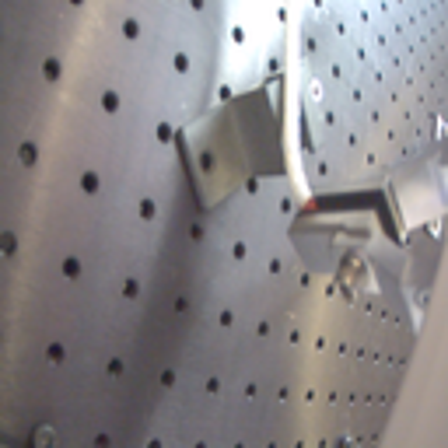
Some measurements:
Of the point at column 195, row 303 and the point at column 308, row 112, the point at column 195, row 303 is lower.
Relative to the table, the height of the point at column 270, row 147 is 2.1 cm.
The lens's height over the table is 13.5 cm.
